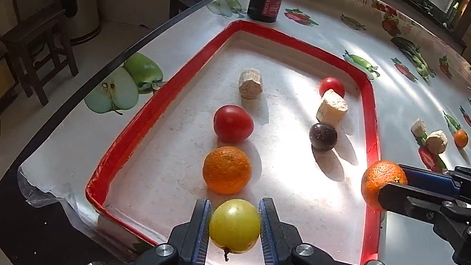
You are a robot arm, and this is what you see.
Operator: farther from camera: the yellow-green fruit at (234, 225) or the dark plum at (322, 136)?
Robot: The farther one is the dark plum.
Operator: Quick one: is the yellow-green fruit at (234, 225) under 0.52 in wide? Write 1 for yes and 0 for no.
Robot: 0
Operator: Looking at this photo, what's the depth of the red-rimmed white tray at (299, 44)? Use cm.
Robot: 30.4 cm or so.
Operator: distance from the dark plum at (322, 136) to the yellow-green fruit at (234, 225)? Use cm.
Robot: ~13.8 cm
